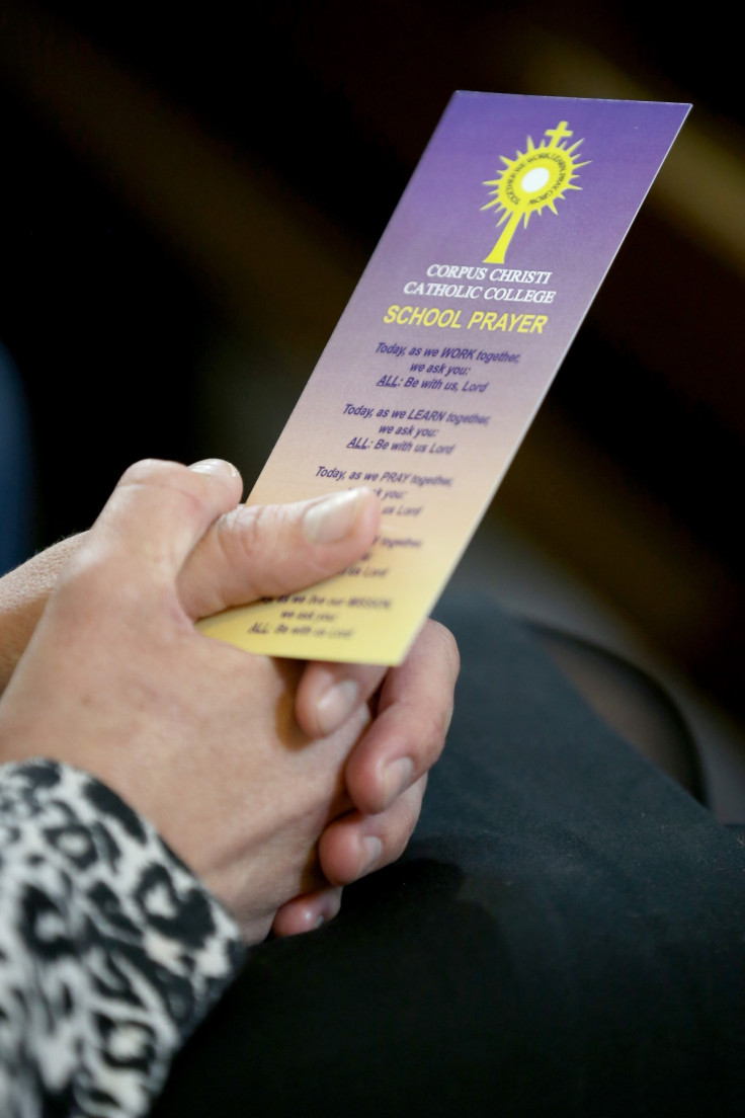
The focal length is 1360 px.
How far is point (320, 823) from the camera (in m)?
0.35
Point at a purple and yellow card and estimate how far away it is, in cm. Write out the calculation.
Position in the image: (450, 352)
Opposite edges: (294, 656), (580, 102)
Size in the image = √((580 − 294)² + (656 − 102)²) = 623 px
Physical size ≈ 16.5 cm
Depth = focal length × physical size ÷ size in the image = 1360 × 16.5 ÷ 623 = 36.0 cm
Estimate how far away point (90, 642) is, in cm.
31.5
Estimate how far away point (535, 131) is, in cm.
37.9
